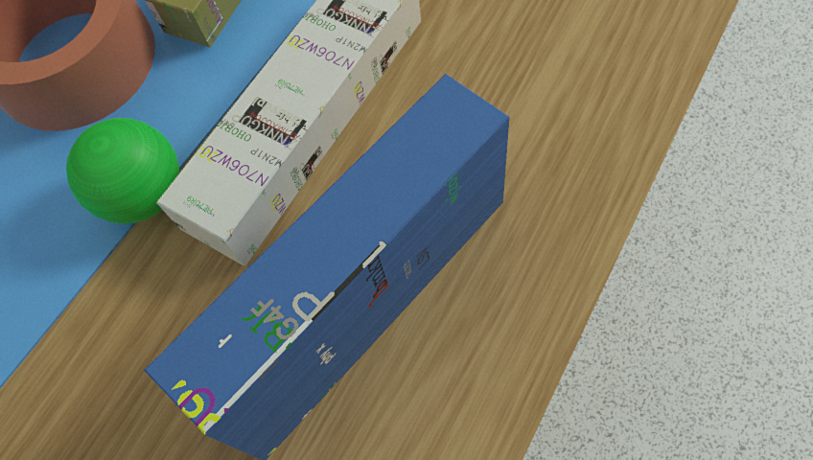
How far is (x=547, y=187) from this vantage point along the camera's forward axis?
397 mm

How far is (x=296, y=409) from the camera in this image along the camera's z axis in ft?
1.110

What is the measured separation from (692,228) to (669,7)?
64.8 cm

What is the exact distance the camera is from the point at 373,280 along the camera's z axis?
0.311 meters

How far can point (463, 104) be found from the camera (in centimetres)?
32.1

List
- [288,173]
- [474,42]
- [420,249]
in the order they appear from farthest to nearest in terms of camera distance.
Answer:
[474,42], [288,173], [420,249]

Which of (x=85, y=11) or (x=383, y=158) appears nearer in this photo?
(x=383, y=158)

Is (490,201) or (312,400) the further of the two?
(490,201)

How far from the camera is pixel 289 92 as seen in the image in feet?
1.293

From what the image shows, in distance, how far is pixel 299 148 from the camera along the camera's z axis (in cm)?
38.6

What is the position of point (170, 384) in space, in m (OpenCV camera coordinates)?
(-0.092, 0.060, 0.280)

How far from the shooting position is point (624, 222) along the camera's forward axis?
38.4 centimetres

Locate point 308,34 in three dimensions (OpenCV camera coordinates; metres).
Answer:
(-0.056, -0.111, 0.409)

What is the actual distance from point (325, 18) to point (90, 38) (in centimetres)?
13.2

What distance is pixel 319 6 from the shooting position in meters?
0.417

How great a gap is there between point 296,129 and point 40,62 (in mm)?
151
